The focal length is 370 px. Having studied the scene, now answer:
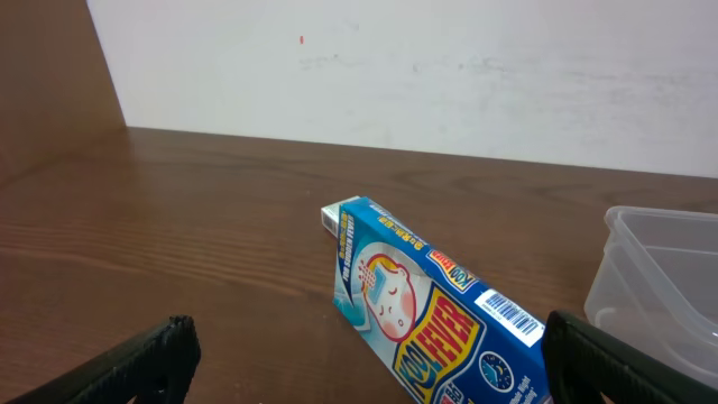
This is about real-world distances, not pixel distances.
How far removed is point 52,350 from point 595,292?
17.13 inches

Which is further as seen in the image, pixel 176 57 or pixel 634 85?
pixel 176 57

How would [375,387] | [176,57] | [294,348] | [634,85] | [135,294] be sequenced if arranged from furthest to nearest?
[176,57] → [634,85] → [135,294] → [294,348] → [375,387]

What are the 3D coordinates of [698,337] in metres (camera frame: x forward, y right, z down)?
(0.194, 0.181, 0.072)

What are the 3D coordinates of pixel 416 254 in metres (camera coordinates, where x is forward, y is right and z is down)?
(0.223, 0.034, 0.031)

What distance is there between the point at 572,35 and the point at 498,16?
0.104m

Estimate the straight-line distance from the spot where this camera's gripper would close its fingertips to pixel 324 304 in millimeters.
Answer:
237

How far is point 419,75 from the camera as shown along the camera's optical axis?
551 millimetres

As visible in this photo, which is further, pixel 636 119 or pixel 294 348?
pixel 636 119

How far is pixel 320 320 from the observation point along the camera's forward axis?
30.8 cm

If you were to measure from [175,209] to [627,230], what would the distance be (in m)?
0.462

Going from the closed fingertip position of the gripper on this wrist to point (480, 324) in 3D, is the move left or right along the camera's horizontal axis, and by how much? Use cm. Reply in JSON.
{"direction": "right", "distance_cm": 6.3}

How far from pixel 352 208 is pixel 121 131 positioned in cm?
61.2

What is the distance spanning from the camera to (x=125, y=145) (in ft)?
2.020

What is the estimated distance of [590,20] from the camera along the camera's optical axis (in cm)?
47.9

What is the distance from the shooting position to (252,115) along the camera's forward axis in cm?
62.8

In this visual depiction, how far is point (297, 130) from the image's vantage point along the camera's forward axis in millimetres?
631

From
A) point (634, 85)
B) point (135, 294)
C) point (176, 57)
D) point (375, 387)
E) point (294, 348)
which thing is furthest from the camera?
point (176, 57)

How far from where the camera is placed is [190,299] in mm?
323

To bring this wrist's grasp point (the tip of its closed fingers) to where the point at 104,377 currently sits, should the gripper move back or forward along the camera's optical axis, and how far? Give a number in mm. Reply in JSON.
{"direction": "back", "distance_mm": 32}

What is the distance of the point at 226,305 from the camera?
318 mm

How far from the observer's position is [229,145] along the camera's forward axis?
0.628 m

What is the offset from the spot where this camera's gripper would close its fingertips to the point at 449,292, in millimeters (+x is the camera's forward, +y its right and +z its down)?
(107, 50, 16)

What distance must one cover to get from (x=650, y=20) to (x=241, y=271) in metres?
0.590

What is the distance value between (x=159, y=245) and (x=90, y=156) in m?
0.308

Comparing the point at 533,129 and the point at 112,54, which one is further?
the point at 112,54

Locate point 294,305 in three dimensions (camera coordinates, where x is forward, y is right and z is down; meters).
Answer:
(0.321, -0.059, 0.091)
